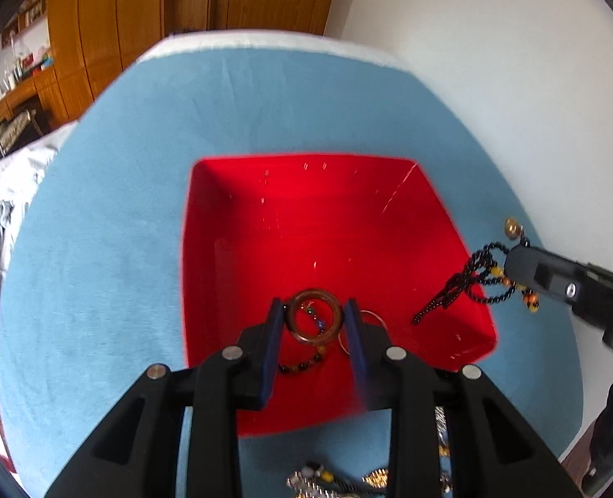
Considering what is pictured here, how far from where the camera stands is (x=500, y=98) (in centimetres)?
45.1

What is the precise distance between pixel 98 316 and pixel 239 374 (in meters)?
0.21

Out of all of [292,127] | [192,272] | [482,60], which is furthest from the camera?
[482,60]

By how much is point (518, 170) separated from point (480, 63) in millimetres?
359

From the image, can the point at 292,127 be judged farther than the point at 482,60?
No

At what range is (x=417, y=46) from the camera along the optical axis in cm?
73.4

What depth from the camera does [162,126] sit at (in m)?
0.33

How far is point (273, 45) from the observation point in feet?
2.04

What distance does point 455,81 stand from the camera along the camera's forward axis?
23.48 inches

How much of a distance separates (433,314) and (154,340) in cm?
26.8

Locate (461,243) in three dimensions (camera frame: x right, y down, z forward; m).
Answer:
(0.151, -0.005, 0.219)

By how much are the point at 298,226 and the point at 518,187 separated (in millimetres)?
562

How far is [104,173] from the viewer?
0.26m

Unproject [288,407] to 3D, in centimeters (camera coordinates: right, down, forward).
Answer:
(-1.5, 12.5, 17.6)

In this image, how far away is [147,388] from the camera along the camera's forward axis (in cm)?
5.9

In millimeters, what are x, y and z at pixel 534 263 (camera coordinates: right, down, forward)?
(106, 7, 85)

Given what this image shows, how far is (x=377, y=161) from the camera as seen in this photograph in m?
0.24

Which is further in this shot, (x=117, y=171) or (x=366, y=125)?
(x=366, y=125)

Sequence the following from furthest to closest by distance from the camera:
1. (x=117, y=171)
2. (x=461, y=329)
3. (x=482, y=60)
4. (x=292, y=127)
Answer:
1. (x=482, y=60)
2. (x=292, y=127)
3. (x=117, y=171)
4. (x=461, y=329)

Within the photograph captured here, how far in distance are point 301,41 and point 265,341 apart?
1.00 metres

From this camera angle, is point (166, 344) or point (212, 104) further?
point (212, 104)

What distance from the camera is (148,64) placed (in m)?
0.48

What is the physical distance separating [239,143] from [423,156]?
0.30m
